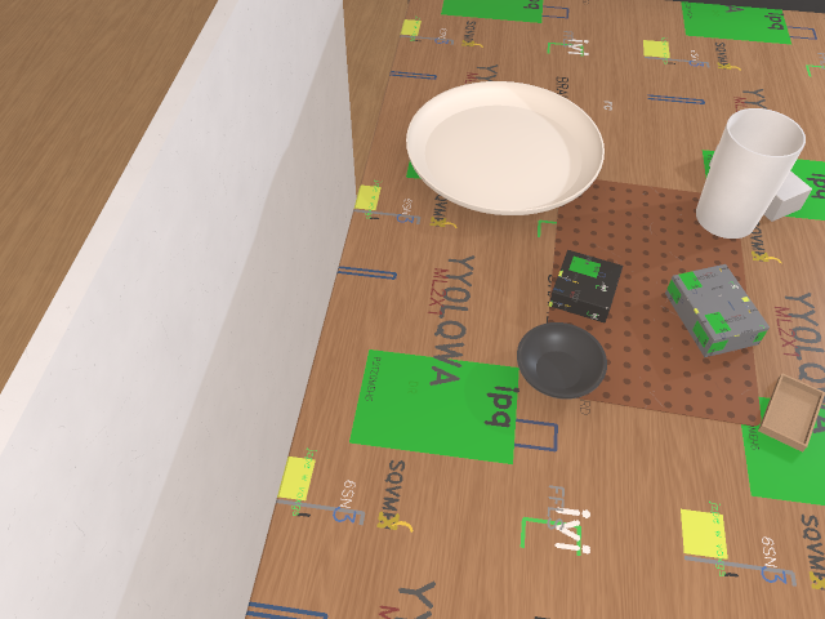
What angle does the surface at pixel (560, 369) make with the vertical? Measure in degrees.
90°
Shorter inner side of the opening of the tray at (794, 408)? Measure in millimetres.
36 mm
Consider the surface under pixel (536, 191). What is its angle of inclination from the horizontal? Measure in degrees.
0°
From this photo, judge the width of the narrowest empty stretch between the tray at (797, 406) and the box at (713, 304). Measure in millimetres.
39 mm
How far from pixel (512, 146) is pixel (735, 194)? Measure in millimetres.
264 mm
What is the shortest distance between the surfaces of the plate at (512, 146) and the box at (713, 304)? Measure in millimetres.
143 mm
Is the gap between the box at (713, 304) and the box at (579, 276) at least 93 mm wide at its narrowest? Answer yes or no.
no
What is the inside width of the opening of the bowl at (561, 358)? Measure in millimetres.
79 mm
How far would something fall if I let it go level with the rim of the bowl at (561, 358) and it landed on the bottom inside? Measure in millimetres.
19 mm
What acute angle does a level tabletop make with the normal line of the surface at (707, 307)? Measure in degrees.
90°
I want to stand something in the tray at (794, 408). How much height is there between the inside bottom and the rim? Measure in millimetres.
8 mm
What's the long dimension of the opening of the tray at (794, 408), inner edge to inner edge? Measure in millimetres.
63 mm
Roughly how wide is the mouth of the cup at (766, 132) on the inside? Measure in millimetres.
73 mm
